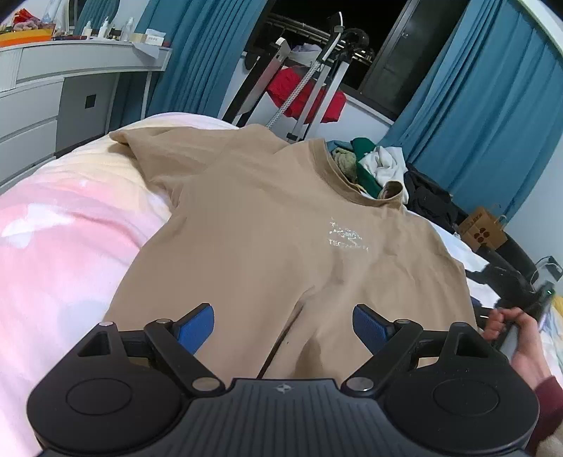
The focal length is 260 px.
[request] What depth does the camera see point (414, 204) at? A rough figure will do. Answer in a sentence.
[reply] Along the camera's viewing axis, point (414, 204) is 1.16 m out.
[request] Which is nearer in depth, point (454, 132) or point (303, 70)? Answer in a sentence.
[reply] Weighing point (454, 132) against point (303, 70) for camera distance, the nearer is point (303, 70).
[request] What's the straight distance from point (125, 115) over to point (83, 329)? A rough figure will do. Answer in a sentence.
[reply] The segment joining point (125, 115) and point (83, 329) has a length of 2.10 m.
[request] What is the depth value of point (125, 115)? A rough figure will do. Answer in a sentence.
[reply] Point (125, 115) is at a depth of 1.60 m.
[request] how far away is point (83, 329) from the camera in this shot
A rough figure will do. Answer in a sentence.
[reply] The distance between the camera and point (83, 329) comes out to 0.13 m.
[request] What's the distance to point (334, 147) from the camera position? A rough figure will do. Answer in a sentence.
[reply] From the viewpoint of this photo, point (334, 147) is 1.45 m away.
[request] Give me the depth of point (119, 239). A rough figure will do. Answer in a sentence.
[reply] Seen from the camera, point (119, 239) lies at a depth of 0.20 m.
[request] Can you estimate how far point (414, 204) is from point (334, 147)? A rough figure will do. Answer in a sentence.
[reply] From point (334, 147) to point (414, 204) it is 0.57 m.
